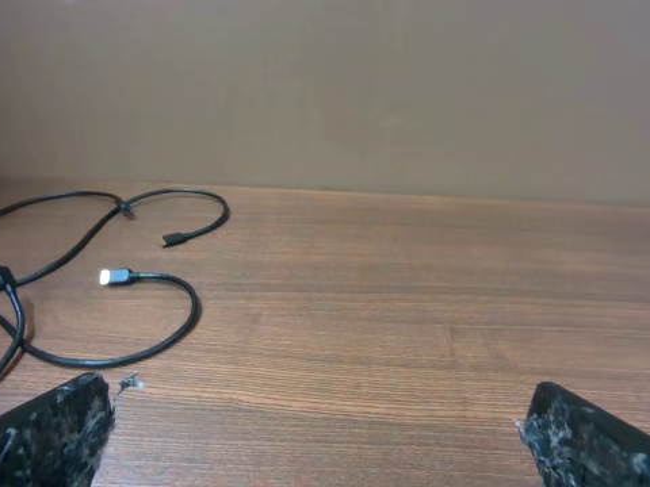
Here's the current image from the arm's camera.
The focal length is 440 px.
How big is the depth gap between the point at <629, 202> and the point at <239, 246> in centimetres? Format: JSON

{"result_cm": 12.2}

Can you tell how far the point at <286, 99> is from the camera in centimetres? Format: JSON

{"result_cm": 57.4}

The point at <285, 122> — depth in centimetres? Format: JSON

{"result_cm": 59.0}

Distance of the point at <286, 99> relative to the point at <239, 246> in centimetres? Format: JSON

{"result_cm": 21.7}

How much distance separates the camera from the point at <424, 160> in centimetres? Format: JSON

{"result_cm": 60.0}

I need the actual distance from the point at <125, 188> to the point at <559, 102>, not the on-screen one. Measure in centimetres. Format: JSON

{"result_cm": 59.1}

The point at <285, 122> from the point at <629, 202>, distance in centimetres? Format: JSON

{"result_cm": 49.0}

